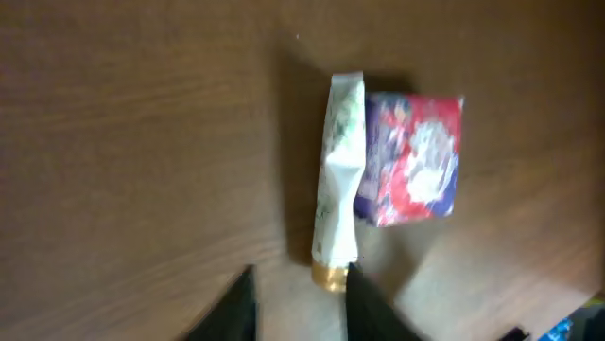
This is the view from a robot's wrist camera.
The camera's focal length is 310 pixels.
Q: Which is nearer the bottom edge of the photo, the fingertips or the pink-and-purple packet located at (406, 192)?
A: the fingertips
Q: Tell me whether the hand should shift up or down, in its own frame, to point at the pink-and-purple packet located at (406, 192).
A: down
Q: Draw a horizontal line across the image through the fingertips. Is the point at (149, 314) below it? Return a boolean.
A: true
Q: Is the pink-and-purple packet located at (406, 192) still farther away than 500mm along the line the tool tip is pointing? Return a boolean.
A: false
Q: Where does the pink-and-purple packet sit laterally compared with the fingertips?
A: 104mm right
